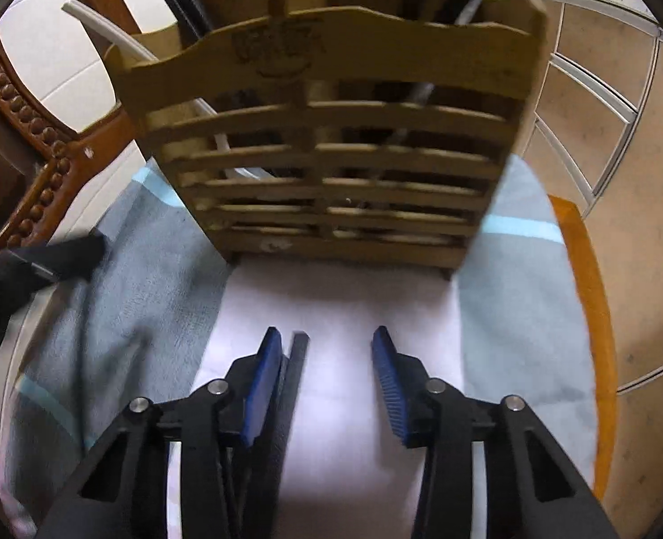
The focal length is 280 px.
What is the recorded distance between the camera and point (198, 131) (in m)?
0.08

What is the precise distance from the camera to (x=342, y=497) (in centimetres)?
8.8

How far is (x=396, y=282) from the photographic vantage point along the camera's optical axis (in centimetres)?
14.4

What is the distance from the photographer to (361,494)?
0.09m

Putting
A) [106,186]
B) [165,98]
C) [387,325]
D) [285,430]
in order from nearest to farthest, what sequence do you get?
[165,98], [285,430], [387,325], [106,186]

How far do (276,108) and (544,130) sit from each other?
90.8 centimetres

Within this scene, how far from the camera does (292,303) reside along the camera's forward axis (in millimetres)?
145

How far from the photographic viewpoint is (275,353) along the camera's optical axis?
0.11 metres

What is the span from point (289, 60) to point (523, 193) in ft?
0.60

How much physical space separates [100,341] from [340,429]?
0.560 feet

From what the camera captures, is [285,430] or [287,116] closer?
[287,116]

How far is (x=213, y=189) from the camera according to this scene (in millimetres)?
113

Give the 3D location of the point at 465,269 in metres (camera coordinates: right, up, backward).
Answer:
(0.076, 0.000, -0.143)

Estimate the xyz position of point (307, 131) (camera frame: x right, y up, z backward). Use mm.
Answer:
(-8, 45, -82)

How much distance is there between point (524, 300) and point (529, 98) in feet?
0.36

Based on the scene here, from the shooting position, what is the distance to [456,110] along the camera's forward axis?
0.07 meters

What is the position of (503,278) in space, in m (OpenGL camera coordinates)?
(0.098, -0.005, -0.134)

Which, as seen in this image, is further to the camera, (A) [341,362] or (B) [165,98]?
(A) [341,362]

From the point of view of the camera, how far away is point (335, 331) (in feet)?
0.44

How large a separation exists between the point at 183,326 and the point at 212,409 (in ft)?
0.31

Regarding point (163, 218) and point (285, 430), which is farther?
point (163, 218)

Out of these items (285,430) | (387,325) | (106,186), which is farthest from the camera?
(106,186)

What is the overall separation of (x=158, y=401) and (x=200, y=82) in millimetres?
154
